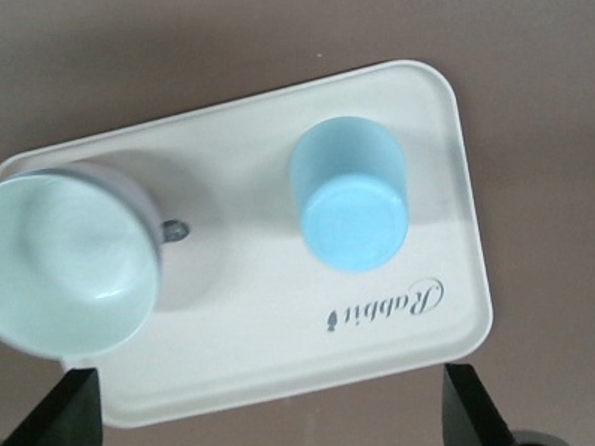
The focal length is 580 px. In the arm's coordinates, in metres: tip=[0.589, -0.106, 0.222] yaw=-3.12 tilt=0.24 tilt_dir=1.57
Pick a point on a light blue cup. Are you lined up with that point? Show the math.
Light blue cup: pixel (347, 166)
Spot straight below the gripper: (294, 155)
Gap right in the picture ≈ 0.028 m
Gap up in the picture ≈ 0.015 m
Picture right, in the arm's axes = (cos(yaw), sin(yaw)) = (cos(-3.12), sin(-3.12)) = (-1.000, -0.022)
Picture up, in the arm's axes = (-sin(yaw), cos(yaw)) = (0.022, -1.000)
Move = gap right × picture right + gap up × picture up = 0.028 × (-1.000, -0.022) + 0.015 × (0.022, -1.000) = (-0.028, -0.016) m
Target = tip + move = (0.589, -0.106) + (-0.028, -0.016) = (0.561, -0.122) m
Length of the move = √((-0.028)² + (-0.016)²) = 0.032 m
Lined up (within 0.02 m)? 0.032 ≥ 0.02, so no
